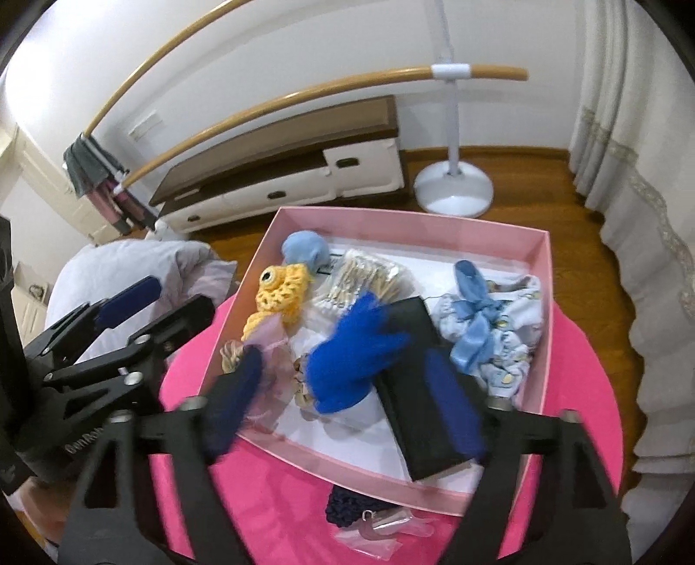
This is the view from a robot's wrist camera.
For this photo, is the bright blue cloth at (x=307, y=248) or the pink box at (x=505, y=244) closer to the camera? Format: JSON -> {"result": "pink box"}
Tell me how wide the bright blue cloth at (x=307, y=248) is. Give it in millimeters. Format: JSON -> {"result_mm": 31}
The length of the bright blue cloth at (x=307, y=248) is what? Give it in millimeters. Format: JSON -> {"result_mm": 45}
